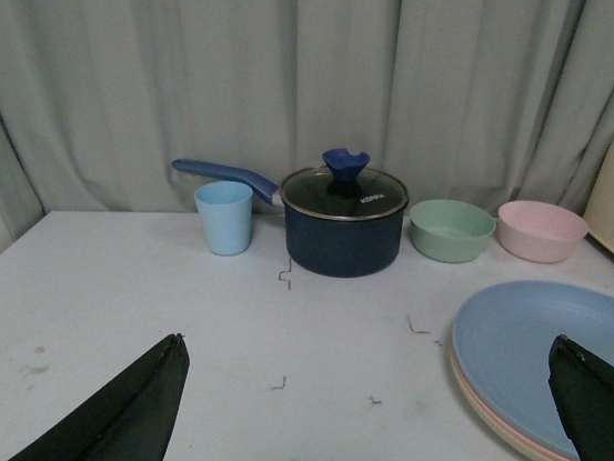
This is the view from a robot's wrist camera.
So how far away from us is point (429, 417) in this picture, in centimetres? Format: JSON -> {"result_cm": 38.0}
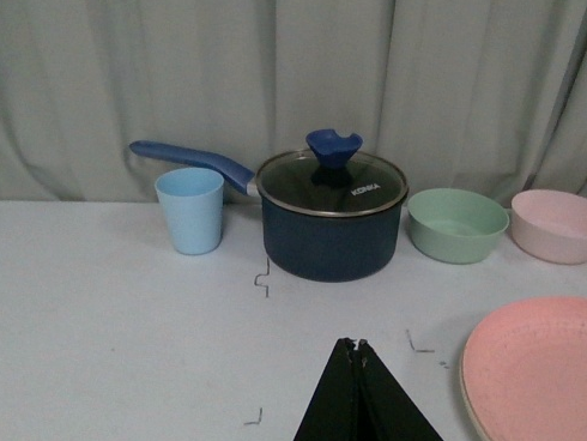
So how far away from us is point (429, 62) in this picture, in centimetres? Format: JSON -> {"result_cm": 53.3}
